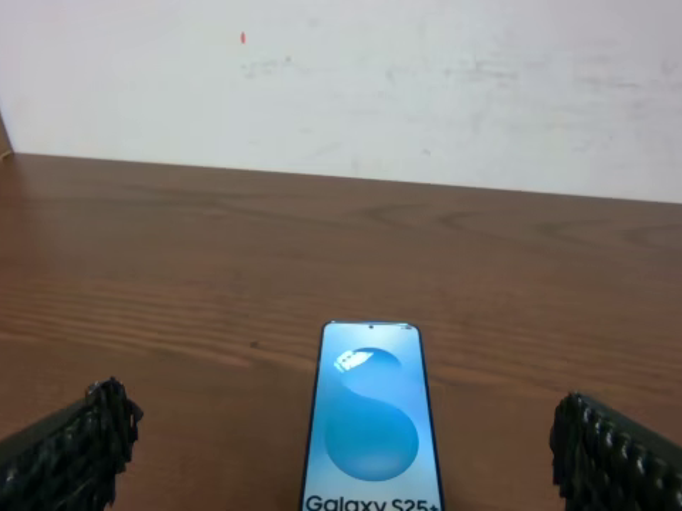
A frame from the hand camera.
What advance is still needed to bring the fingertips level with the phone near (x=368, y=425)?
The phone near (x=368, y=425) is 0.133 meters ahead.
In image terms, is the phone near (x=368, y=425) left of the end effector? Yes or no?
No
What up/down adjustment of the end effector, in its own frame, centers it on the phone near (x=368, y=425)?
Move the gripper 0.141 meters down.
